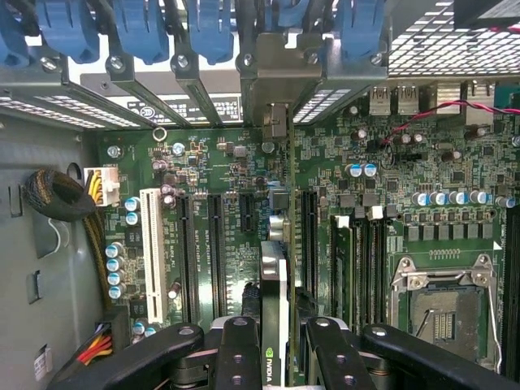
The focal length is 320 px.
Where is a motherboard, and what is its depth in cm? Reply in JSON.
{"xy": [398, 235], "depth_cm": 22.0}
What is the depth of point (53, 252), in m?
0.169
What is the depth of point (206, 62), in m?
0.100
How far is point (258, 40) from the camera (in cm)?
9.8
